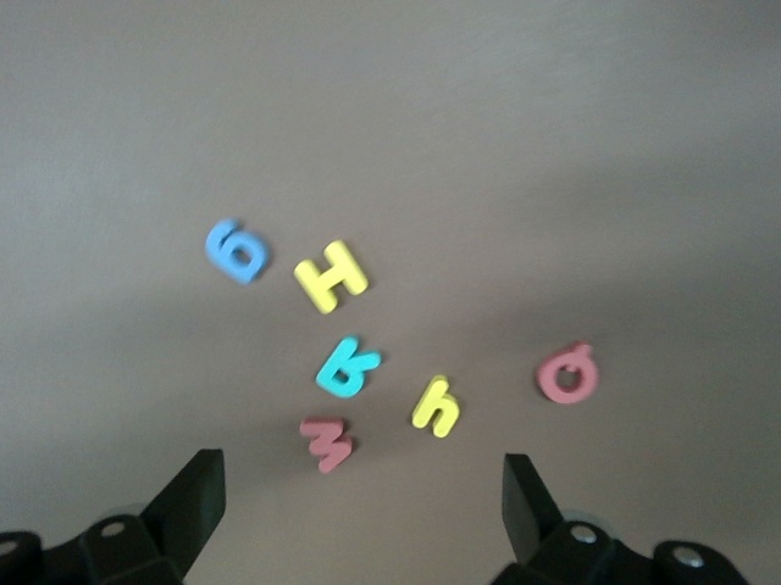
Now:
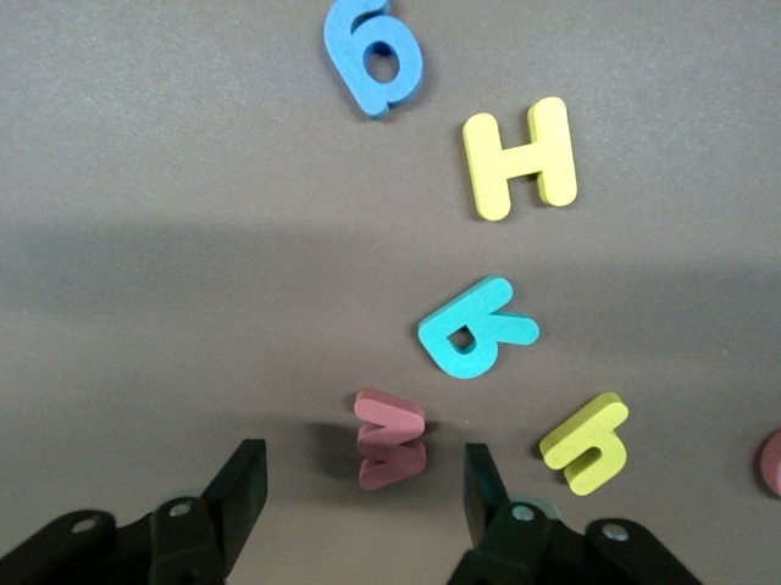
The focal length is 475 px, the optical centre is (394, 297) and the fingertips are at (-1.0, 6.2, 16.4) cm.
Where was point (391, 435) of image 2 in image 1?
[326, 439]
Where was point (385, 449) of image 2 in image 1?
[326, 447]
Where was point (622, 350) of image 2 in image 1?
[432, 351]
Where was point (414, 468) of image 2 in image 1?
[346, 452]
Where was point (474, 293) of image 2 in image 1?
[336, 350]
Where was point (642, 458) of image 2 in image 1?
[471, 403]
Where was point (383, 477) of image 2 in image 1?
[331, 463]
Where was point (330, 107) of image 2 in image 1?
[223, 286]
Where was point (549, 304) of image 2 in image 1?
[381, 340]
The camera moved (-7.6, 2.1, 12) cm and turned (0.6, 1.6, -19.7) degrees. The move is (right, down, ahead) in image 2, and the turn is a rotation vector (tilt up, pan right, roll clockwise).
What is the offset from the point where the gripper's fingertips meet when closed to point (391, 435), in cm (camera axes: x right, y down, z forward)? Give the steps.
Same point in image 1: (326, 439)
Lens distortion: small
Corrected for the turn = (326, 439) rotated by (-0.6, -1.6, 19.7) degrees = (267, 411)
Parallax in x = 267 - 391 = -124 px
Pixels from centre = 267 - 394 = -127 px
Depth = (focal length * move right - pixels from centre * move ahead) / parallax = (475 * (-7.6) - (-127) * 12) / (-124) = (-3610 - (-1524)) / (-124) = -2086 / (-124) = 16.8 cm
Right of the camera = (x - centre x) * depth / focal length = (391 - 394) * 16.8 / 475 = -0.1 cm
Down from the camera = (y - centre y) * depth / focal length = (435 - 297) * 16.8 / 475 = 4.9 cm
From the fingertips = (right, down, depth) - fingertips = (-0.1, 4.9, 16.8) - (-1.0, 6.2, 16.4) = (0.9, -1.3, 0.4) cm
If I closed now, would that point be between the fingertips? maybe
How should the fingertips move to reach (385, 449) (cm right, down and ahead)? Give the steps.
Same point in image 1: (326, 447)
Lens distortion: small
Corrected for the turn = (326, 447) rotated by (-0.6, -1.6, 19.7) degrees = (264, 419)
Parallax in x = 264 - 385 = -121 px
Pixels from centre = 264 - 394 = -130 px
Depth = (focal length * move right - pixels from centre * move ahead) / parallax = (475 * (-7.6) - (-130) * 12) / (-121) = (-3610 - (-1560)) / (-121) = -2050 / (-121) = 16.9 cm
Right of the camera = (x - centre x) * depth / focal length = (385 - 394) * 16.9 / 475 = -0.3 cm
Down from the camera = (y - centre y) * depth / focal length = (449 - 297) * 16.9 / 475 = 5.4 cm
From the fingertips = (right, down, depth) - fingertips = (-0.3, 5.4, 16.9) - (-1.0, 6.2, 16.4) = (0.7, -0.8, 0.5) cm
If I closed now, would that point be between the fingertips? maybe
